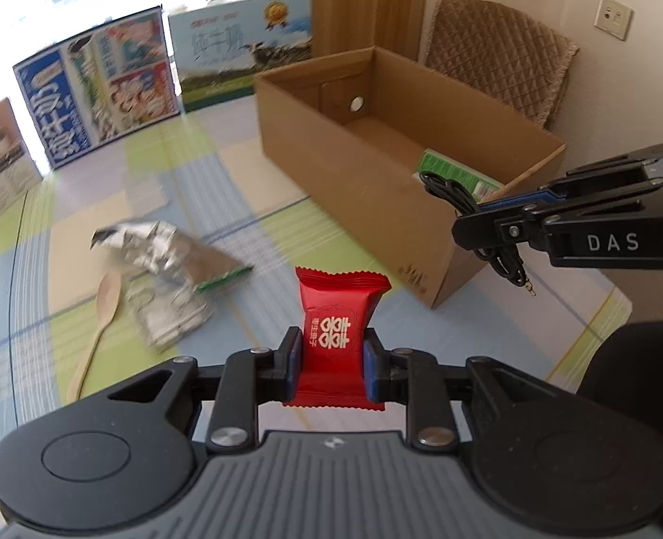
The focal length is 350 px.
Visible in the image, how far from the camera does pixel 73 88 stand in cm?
40.8

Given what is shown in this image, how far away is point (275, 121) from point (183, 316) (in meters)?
0.254

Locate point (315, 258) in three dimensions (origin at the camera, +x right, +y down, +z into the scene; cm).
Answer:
(-1.7, -1.2, 37.8)

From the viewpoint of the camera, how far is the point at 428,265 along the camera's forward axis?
0.301 metres

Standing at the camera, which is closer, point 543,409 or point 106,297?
point 543,409

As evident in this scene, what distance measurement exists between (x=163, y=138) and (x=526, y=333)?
0.603 m

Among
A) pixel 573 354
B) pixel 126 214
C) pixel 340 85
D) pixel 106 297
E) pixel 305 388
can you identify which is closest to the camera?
pixel 305 388

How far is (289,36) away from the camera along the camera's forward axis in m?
0.555

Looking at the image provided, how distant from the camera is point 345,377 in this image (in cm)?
13.9

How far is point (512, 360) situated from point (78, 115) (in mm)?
712

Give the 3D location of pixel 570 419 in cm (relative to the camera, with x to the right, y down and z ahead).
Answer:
(5.1, 3.3, 5.9)

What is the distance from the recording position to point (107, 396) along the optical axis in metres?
0.069

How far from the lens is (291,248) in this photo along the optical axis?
1.268 ft

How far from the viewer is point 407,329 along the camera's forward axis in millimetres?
323

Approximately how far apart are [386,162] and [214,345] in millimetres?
221

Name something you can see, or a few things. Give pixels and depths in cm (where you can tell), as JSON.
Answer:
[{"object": "cable", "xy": [453, 192]}, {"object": "open cardboard box", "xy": [364, 170], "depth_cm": 30.6}, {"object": "wooden spoon", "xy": [99, 327], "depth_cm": 31.1}, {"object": "red candy packet", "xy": [337, 332], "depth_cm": 14.3}, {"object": "crumpled silver foil bag", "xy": [165, 251], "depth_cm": 31.0}, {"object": "printed wrapper", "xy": [169, 318], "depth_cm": 32.5}]

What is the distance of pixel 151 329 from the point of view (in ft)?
1.037

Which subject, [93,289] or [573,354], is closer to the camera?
[573,354]
